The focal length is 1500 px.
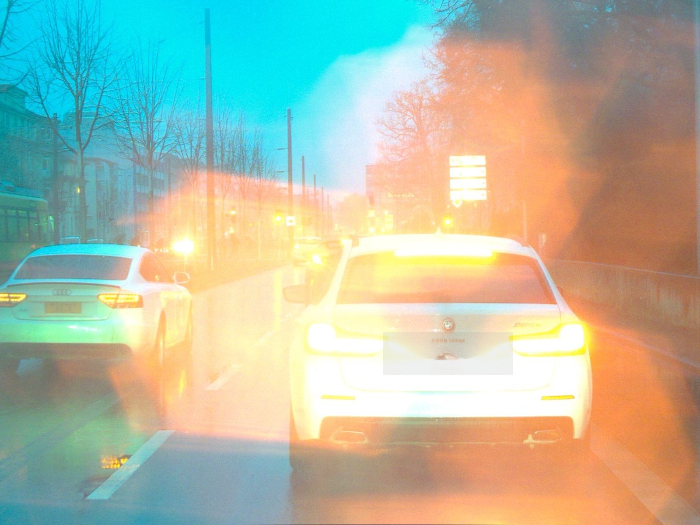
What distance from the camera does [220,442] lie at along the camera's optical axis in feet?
26.7

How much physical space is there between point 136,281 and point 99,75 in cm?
1735

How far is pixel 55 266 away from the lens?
48.6 ft

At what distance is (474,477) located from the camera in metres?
8.12

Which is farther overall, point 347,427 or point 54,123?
point 54,123

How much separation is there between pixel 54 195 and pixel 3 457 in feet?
8.54

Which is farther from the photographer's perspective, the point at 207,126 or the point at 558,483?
the point at 207,126

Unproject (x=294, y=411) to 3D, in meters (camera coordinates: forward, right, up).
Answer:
(8.21, -0.30, -0.81)

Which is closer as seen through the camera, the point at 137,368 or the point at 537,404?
the point at 537,404

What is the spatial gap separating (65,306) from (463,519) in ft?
24.7

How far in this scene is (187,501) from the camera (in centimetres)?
813

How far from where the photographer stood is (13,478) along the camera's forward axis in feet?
48.3

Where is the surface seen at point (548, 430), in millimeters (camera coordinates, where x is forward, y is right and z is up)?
(8116, 1075, -902)

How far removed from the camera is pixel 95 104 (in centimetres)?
3195

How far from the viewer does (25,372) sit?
14.7m

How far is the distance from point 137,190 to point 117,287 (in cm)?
96

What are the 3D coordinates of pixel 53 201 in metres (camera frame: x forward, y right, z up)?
(14.82, -2.93, 0.60)

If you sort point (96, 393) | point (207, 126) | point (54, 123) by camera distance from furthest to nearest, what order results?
point (207, 126), point (54, 123), point (96, 393)

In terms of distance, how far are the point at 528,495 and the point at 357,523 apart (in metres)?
0.94

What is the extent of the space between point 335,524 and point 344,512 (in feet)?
0.30

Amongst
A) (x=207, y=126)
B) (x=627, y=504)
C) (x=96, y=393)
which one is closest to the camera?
(x=627, y=504)

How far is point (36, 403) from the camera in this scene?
48.2ft

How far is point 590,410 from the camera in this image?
8145mm
